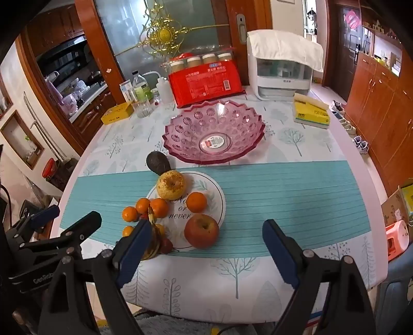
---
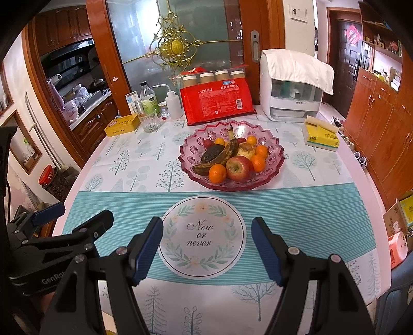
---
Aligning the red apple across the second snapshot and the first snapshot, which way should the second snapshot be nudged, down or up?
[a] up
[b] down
[b]
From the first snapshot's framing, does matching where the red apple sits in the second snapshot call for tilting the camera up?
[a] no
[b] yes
[a]
